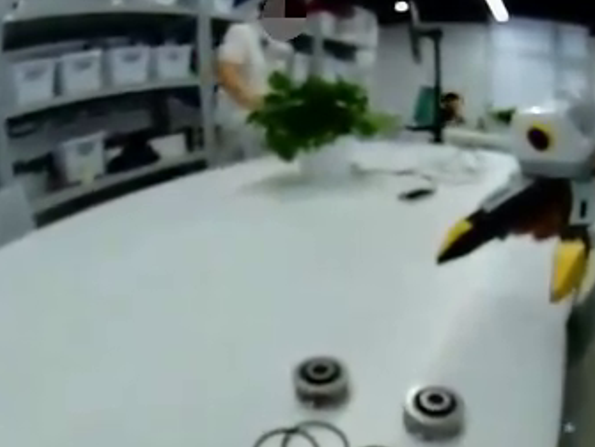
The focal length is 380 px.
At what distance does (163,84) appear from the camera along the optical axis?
2266 mm

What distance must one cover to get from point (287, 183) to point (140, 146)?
186.2cm

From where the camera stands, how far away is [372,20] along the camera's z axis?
453.0 cm

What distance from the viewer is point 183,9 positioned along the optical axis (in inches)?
87.97

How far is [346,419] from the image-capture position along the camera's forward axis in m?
0.234

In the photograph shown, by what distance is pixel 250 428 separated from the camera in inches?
9.17

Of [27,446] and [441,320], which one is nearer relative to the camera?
[27,446]

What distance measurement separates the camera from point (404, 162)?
50.75 inches

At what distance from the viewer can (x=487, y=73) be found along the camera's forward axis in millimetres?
4505

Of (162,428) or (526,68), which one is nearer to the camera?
(162,428)

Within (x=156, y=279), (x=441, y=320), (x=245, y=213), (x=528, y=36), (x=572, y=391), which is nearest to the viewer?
(x=572, y=391)

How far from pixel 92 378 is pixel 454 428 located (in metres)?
0.311

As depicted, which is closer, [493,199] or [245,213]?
[493,199]

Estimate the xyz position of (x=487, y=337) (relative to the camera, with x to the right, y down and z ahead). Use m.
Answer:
(0.178, 0.101, 0.307)

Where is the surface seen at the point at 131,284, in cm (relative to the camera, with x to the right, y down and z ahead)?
(-23.3, 7.6, 48.6)

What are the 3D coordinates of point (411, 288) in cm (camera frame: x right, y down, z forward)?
(13.1, 7.2, 41.3)

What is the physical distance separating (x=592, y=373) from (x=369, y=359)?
219 mm

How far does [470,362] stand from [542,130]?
21.1cm

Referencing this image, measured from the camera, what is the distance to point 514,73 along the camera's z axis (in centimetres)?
426.4

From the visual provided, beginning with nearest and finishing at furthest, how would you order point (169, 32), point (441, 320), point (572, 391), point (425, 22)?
point (572, 391) < point (441, 320) < point (169, 32) < point (425, 22)

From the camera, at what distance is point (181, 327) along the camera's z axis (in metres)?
0.369

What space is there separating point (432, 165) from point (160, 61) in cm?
191.1

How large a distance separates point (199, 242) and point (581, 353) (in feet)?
1.889
